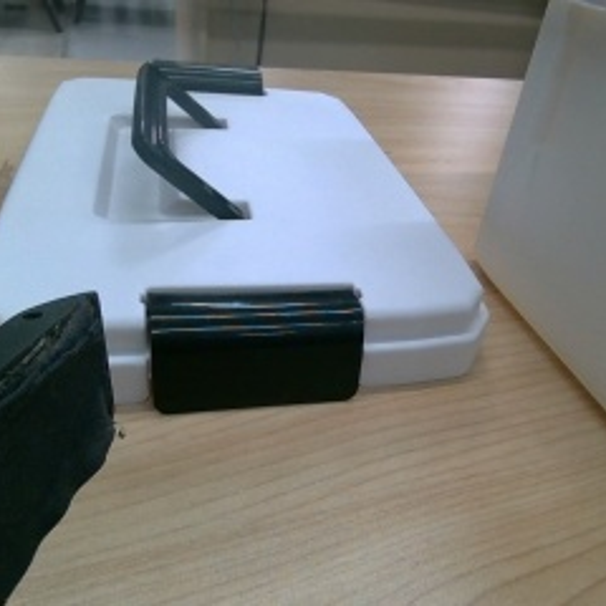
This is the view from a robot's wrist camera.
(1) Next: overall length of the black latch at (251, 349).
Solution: 0.065 meters
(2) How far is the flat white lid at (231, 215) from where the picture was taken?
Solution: 0.214 meters
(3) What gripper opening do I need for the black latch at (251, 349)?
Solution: 0.037 meters
